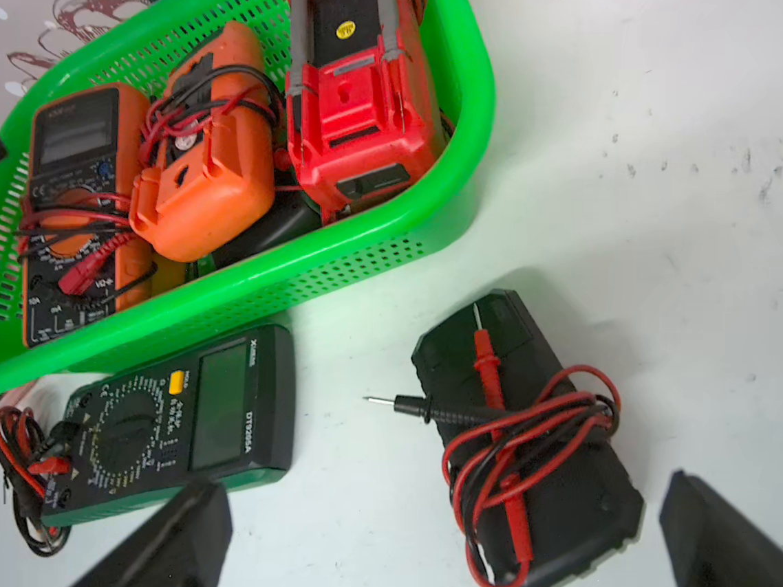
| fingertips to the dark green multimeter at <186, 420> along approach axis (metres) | 0.137 |
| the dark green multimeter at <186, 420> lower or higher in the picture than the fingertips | higher |
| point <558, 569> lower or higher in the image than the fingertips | lower |
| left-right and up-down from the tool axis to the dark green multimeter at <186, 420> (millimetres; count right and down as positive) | -154, 127 |
